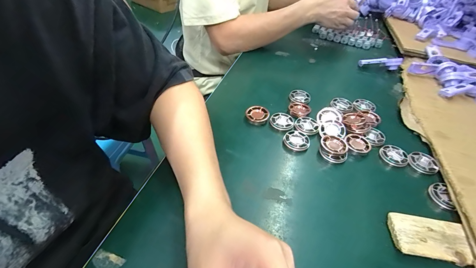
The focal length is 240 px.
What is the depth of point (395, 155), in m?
0.366
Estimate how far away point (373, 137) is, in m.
0.389
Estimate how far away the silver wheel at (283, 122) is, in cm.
41.0
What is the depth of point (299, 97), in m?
0.464
